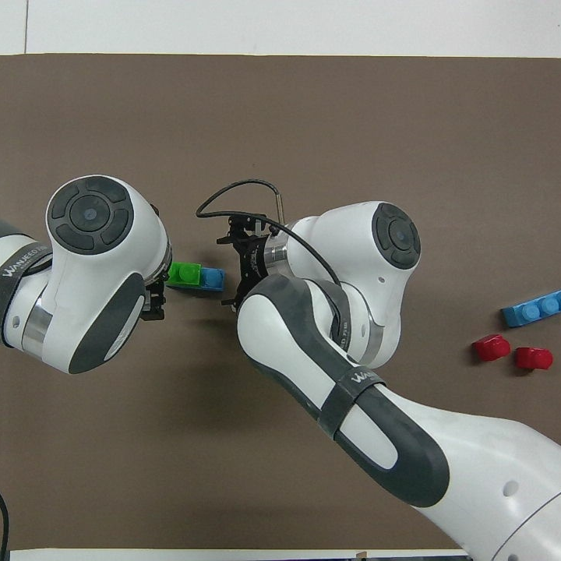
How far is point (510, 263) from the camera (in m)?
0.857
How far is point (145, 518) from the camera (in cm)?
81.4
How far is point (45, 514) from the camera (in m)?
0.814
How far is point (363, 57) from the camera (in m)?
0.894
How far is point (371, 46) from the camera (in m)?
0.908
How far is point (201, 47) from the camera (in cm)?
90.5
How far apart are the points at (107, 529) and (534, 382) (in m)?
0.702
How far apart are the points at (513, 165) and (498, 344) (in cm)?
30.3
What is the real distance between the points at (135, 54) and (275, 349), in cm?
63.8
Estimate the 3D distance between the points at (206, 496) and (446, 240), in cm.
55.5
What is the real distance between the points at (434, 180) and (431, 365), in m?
0.302
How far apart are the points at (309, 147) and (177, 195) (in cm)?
23.3
